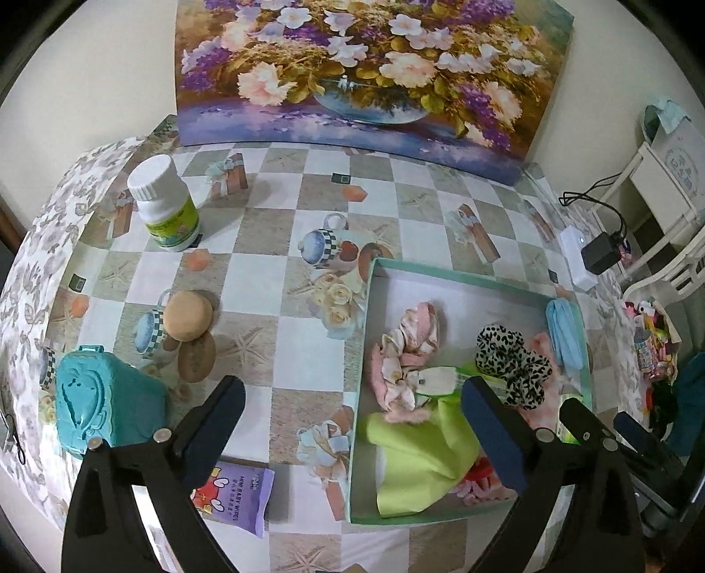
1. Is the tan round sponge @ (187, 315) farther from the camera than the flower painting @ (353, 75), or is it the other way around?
flower painting
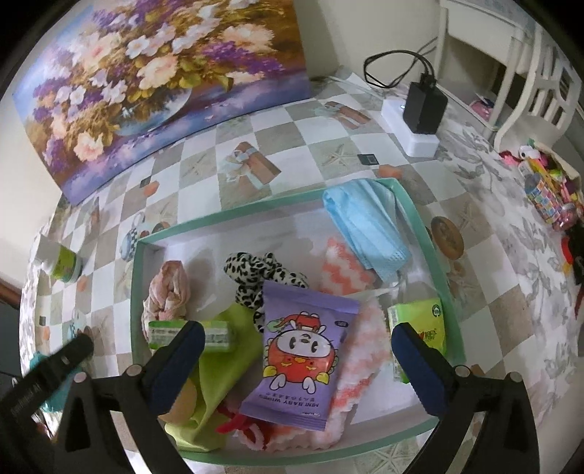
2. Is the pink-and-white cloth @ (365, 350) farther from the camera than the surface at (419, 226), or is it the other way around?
surface at (419, 226)
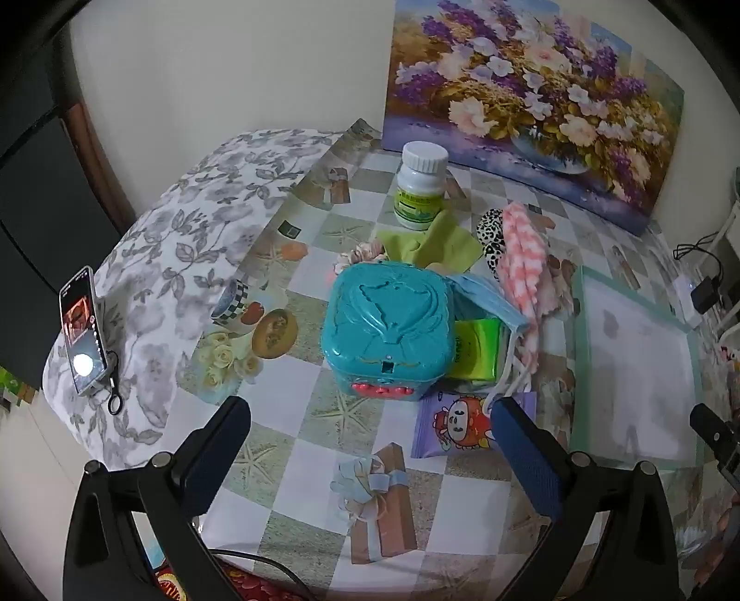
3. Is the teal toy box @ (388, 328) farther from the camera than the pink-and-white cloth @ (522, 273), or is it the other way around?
pink-and-white cloth
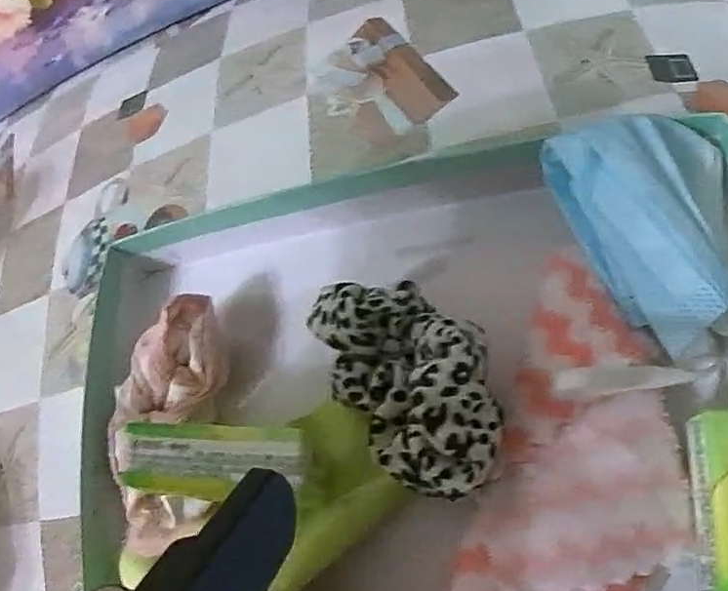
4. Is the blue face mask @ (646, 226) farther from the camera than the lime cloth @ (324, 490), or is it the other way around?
lime cloth
